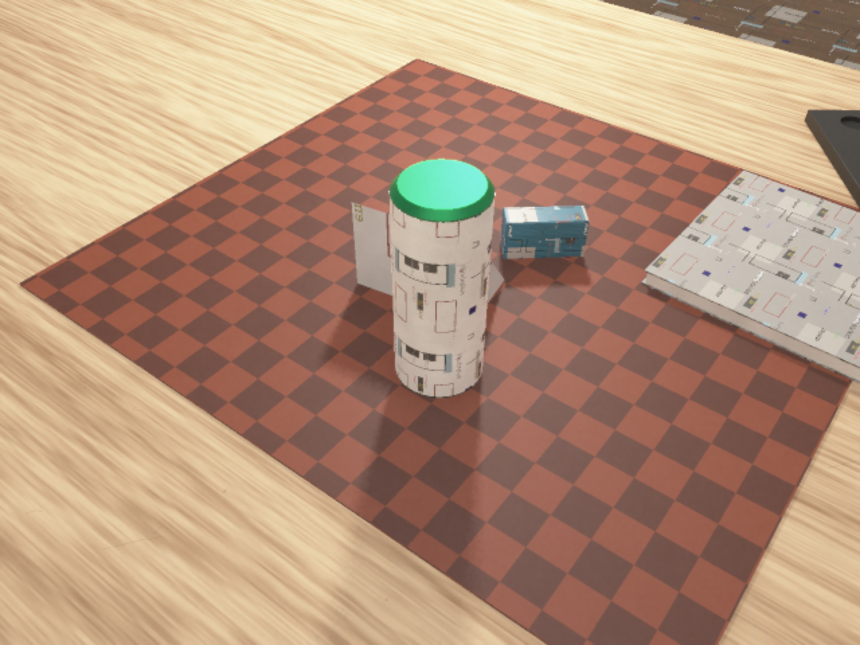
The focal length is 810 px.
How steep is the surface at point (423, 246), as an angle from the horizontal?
90 deg

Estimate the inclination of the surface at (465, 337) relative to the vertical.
0 deg

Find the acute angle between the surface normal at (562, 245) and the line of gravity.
90 deg

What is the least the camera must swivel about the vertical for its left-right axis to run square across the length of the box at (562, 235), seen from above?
87 deg

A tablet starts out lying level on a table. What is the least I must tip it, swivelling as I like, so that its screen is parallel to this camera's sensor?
47 deg

